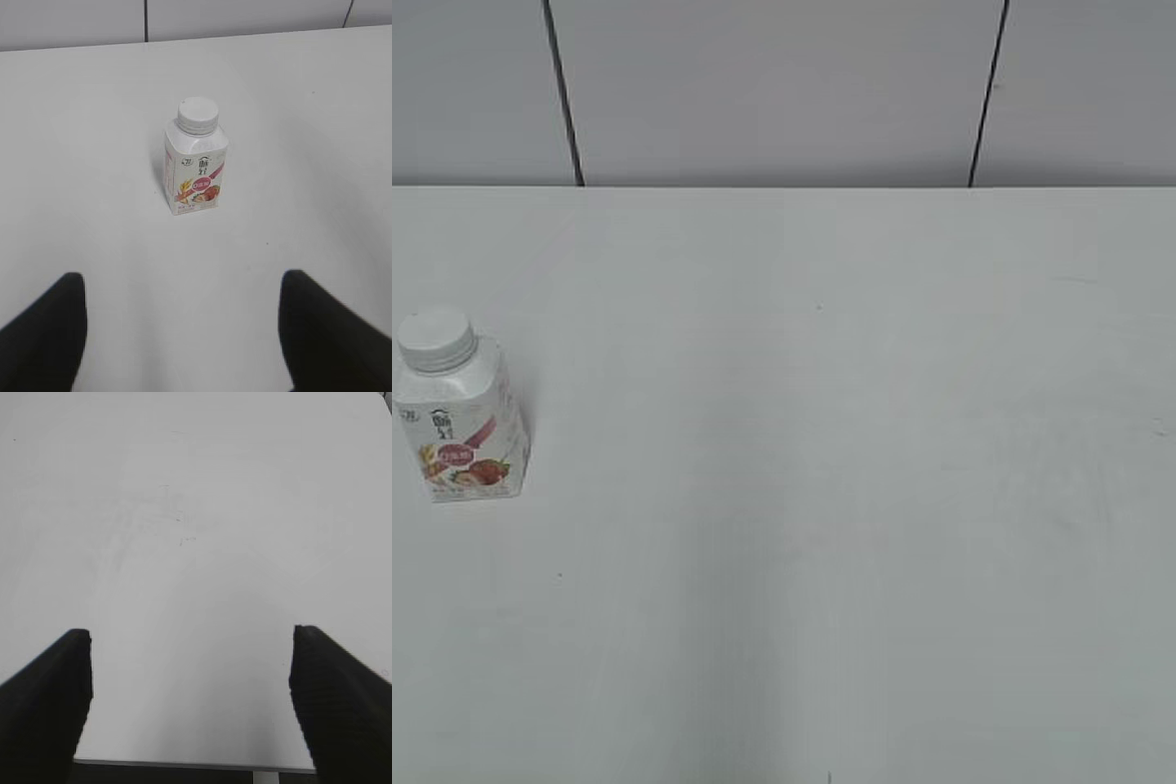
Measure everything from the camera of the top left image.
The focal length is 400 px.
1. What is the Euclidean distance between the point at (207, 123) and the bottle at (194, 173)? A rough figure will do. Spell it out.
fifty-one millimetres
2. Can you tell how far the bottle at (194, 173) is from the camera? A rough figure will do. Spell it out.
three hundred sixty-three millimetres
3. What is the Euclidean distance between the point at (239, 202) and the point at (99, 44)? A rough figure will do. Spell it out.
four hundred nine millimetres
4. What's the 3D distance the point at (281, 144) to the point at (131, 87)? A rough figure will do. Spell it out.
two hundred thirty-five millimetres
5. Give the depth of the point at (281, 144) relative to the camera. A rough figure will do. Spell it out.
five hundred eighteen millimetres
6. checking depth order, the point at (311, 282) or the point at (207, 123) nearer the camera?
the point at (311, 282)
